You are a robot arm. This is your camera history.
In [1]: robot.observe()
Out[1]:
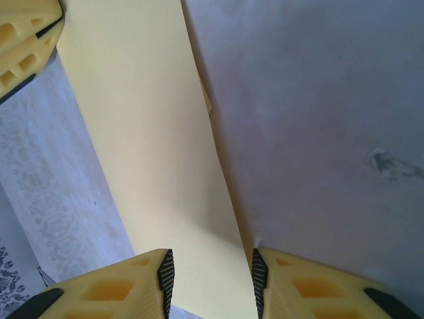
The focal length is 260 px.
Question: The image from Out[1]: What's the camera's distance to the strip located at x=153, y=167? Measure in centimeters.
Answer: 11.8 cm

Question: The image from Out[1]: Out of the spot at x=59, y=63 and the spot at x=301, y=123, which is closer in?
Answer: the spot at x=301, y=123

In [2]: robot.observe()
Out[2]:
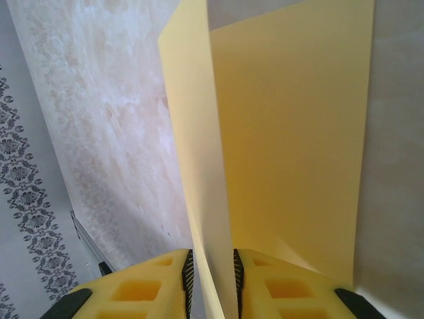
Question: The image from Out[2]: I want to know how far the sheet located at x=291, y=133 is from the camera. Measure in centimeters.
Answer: 8.8 cm

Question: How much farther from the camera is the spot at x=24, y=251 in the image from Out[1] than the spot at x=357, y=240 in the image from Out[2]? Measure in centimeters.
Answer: 47.0 cm

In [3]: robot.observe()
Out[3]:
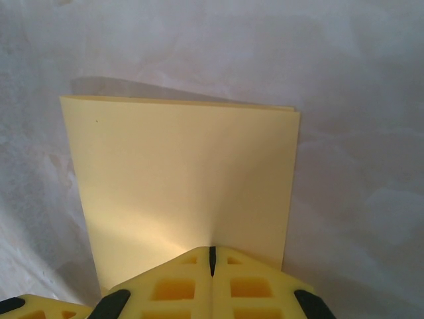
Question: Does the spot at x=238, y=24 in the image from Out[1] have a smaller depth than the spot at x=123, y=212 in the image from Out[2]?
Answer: yep

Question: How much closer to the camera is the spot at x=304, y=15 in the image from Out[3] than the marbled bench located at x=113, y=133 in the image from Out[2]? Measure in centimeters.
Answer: 16.3 cm

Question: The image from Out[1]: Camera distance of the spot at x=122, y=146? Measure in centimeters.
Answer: 13.0 cm

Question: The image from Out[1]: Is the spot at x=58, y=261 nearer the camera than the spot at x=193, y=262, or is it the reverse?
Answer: the spot at x=193, y=262

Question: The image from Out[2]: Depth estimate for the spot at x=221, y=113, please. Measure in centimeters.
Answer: 11.0 cm

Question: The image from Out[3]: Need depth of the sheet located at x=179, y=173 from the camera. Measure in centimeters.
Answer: 9.1 cm

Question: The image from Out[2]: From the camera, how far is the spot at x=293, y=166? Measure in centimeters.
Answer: 9.1 cm

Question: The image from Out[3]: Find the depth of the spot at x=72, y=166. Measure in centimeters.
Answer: 12.9 cm

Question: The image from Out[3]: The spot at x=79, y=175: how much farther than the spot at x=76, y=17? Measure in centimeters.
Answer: 2.6 cm

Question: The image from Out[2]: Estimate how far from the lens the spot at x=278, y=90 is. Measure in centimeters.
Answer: 8.6 cm

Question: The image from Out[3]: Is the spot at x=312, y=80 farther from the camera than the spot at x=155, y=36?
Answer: nope

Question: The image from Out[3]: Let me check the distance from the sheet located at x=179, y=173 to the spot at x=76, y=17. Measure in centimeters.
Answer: 7.3 cm

